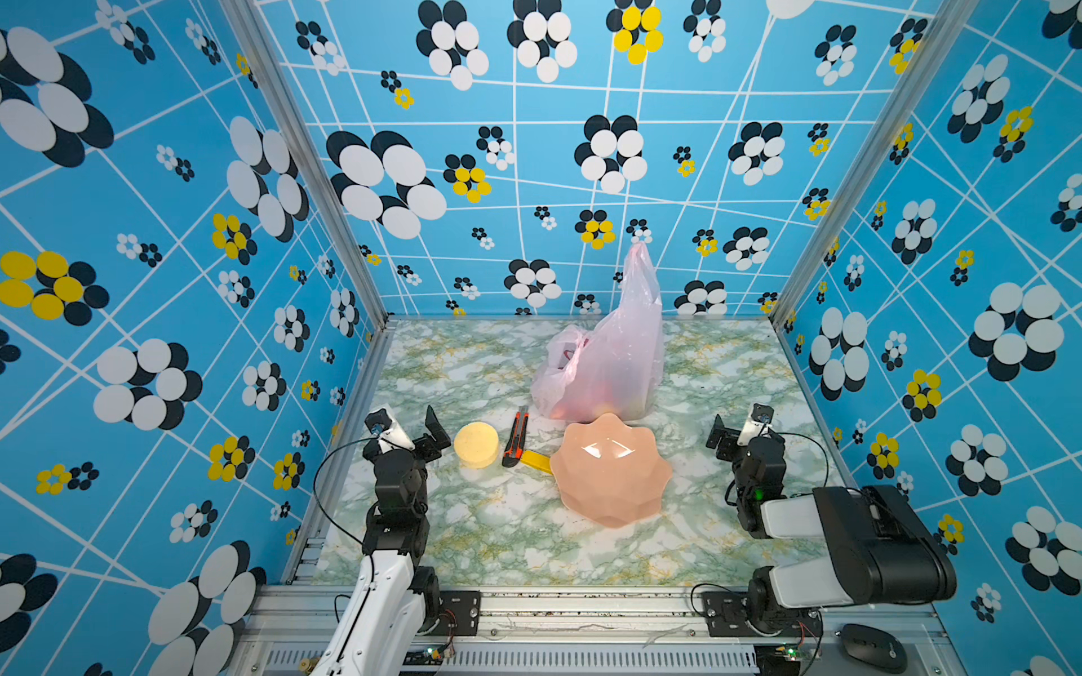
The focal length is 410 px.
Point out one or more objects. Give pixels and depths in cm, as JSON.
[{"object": "pink plastic bag", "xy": [609, 368], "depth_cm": 90.1}, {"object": "yellow flat piece", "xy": [533, 459], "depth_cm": 93.8}, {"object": "pink scalloped fruit plate", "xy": [608, 471], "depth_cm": 92.7}]
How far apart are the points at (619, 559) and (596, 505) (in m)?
0.108
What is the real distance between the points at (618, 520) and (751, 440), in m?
0.293
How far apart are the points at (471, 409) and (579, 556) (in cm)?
42.8
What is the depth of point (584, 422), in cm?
96.7
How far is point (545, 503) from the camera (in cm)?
88.7
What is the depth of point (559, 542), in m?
0.836
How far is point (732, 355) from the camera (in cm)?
114.2
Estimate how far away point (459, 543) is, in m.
0.835
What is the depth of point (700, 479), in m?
0.923
